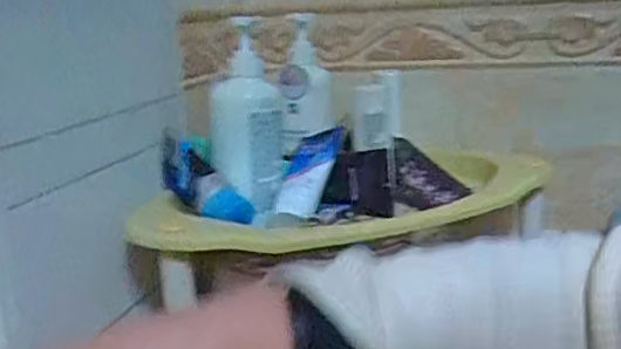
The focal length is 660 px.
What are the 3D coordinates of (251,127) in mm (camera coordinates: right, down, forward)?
(-58, -46, 647)

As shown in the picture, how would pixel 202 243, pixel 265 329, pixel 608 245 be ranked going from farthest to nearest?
pixel 202 243
pixel 608 245
pixel 265 329

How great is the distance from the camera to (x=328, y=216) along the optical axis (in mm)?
684

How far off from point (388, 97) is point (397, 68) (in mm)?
64

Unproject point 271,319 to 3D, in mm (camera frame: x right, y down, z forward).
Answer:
(-17, 63, 288)

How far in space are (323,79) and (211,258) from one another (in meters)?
0.266

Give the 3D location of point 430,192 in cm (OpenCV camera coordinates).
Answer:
(13.0, 2.0, 71.4)

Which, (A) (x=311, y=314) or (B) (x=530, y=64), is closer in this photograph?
(A) (x=311, y=314)

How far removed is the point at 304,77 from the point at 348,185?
133 millimetres

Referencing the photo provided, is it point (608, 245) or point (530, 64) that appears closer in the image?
point (608, 245)

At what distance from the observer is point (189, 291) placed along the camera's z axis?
0.575 meters

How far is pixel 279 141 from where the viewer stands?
72.9 cm

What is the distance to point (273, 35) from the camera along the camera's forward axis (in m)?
0.820

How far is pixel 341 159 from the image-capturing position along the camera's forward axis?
678 mm

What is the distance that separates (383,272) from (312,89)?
44.0 centimetres

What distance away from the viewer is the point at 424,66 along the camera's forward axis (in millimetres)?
771

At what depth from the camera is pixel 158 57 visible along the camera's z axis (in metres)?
0.803

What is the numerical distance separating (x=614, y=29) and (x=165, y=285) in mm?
501

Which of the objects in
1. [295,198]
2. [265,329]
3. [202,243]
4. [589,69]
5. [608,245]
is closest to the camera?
[265,329]

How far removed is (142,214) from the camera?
57.1 cm

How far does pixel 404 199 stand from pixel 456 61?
0.168 m

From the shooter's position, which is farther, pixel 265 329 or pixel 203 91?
pixel 203 91

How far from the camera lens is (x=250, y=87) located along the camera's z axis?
633mm
